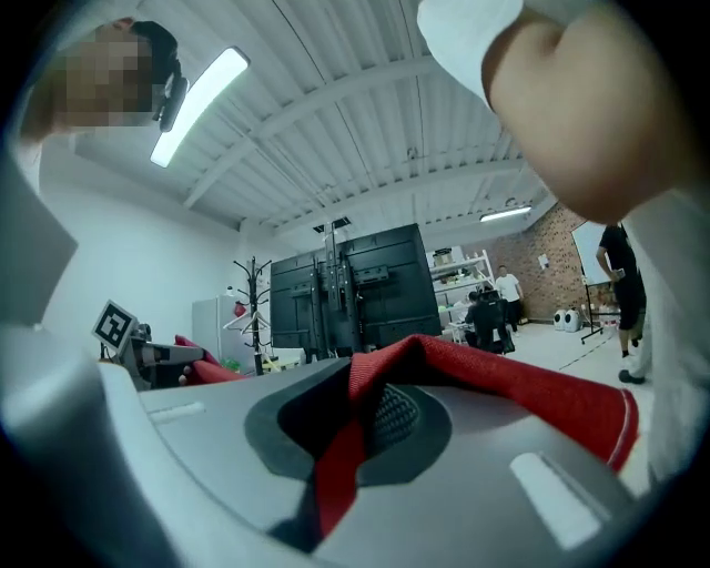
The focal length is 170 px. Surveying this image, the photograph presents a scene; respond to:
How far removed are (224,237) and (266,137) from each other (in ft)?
5.465

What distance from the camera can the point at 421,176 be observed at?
2.067 m

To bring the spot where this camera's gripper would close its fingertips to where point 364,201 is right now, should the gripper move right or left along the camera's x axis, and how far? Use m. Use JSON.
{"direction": "right", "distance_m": 0.118}

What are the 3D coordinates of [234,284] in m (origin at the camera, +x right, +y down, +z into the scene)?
(-1.739, 0.112, 2.075)

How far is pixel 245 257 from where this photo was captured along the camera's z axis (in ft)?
7.223

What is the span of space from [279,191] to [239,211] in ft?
2.559

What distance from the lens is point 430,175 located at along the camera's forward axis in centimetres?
201.9

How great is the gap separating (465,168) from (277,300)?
280.0 cm

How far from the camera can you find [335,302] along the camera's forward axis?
95.7 centimetres

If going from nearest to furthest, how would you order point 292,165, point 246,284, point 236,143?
point 236,143, point 292,165, point 246,284

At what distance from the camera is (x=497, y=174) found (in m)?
1.737

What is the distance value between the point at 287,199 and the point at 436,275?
3.177 m

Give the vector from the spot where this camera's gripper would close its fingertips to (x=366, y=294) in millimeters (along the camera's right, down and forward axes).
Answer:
(66, 54, 888)

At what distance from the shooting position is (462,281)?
9.830ft

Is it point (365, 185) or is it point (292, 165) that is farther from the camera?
point (365, 185)

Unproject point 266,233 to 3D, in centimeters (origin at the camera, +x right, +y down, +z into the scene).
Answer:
(-159.6, -76.8, 271.5)

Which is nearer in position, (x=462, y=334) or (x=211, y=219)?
(x=211, y=219)

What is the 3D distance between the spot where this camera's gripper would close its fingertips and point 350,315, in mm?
776

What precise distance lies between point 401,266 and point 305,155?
1.657 meters

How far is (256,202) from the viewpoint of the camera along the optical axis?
2.112 metres

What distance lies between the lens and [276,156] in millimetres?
1505

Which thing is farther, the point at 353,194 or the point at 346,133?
the point at 353,194

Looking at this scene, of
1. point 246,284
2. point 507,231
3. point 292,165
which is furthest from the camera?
point 507,231

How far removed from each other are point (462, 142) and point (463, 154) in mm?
220

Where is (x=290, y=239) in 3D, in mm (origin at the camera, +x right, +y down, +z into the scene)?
(-1368, -774, 3257)

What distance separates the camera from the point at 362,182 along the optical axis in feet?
6.999

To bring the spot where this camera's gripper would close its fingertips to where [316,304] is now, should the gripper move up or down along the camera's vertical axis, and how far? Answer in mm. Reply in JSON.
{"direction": "down", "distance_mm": 108}
